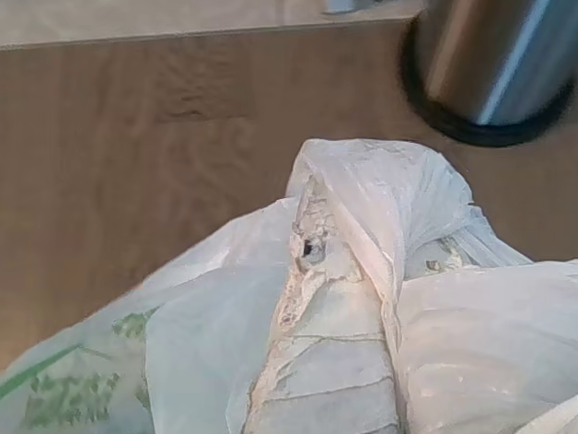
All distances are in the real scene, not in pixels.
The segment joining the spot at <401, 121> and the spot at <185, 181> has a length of 0.284 metres.
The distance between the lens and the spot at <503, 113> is 0.687 metres.
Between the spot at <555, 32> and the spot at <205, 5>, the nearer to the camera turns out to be the spot at <555, 32>.
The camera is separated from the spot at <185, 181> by 0.750 metres.
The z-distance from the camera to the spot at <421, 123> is 0.754 metres.
